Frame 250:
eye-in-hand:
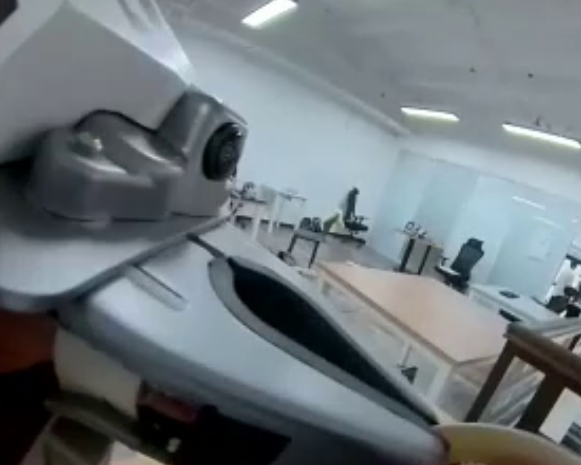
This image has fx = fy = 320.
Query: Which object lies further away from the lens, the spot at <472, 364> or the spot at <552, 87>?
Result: spot at <552, 87>
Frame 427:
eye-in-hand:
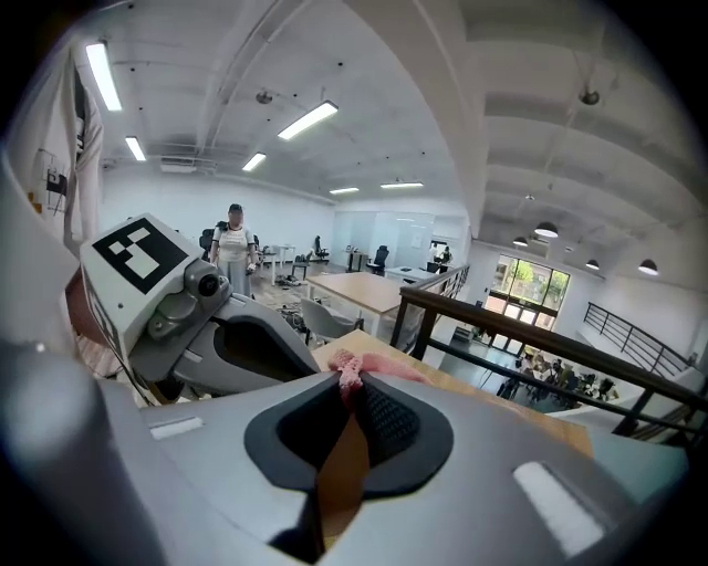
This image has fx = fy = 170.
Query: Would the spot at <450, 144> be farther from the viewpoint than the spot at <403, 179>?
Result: no
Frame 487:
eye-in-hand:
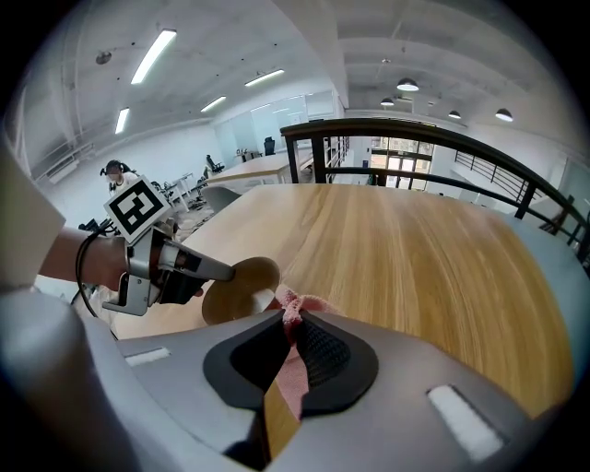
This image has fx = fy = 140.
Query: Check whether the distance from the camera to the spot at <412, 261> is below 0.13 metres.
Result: no
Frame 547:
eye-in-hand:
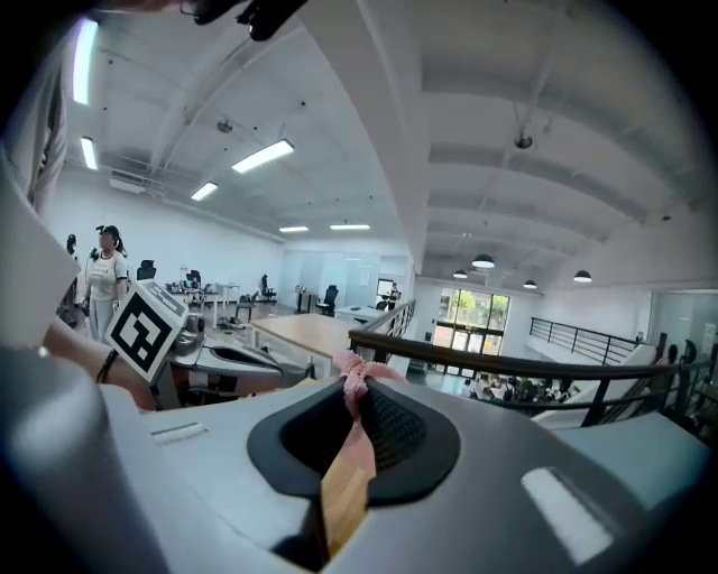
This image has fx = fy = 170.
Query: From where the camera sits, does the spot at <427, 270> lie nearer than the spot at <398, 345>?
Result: no
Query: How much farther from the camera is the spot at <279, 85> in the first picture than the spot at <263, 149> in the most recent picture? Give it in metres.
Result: 4.68
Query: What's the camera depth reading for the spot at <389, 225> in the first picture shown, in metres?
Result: 6.96
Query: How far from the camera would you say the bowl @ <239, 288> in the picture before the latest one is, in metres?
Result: 0.21
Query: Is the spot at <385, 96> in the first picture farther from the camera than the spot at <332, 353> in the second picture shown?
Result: yes
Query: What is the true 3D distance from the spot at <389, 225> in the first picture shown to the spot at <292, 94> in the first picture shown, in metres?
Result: 3.25
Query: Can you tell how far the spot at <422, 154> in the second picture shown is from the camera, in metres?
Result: 3.57
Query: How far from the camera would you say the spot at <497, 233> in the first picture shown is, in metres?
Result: 5.01
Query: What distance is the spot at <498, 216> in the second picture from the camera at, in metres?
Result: 5.10
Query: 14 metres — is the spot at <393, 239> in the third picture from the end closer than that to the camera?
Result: yes
